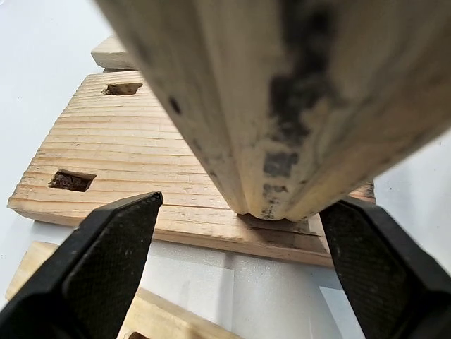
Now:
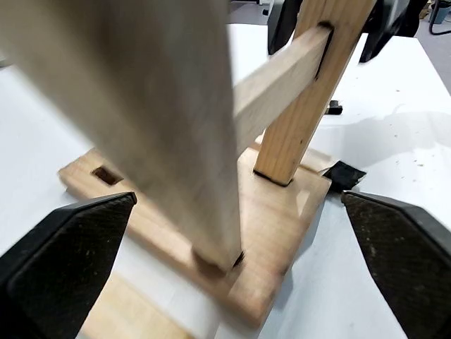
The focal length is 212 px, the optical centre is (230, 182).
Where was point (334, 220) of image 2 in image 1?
hidden
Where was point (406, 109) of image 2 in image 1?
out of view
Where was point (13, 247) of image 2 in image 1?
on the gripper
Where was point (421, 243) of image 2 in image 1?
on the gripper
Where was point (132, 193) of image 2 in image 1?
on the gripper
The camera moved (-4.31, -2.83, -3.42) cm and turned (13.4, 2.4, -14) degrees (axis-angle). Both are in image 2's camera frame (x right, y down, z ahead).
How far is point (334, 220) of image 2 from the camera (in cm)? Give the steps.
In image 1: hidden, so can't triangulate
Estimated depth ≈ 21.0 cm
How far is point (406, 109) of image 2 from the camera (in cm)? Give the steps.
In image 1: out of view, so can't triangulate
Estimated depth ≈ 31.8 cm
